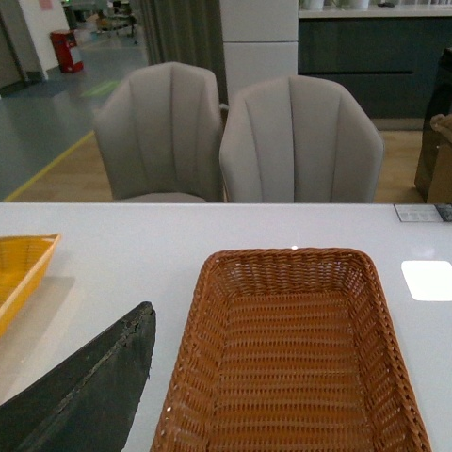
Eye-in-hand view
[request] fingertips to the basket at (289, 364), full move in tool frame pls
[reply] 0.4 cm to the right, 31.2 cm down, 24.7 cm forward.
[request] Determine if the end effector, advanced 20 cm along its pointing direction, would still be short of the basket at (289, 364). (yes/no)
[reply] Yes.
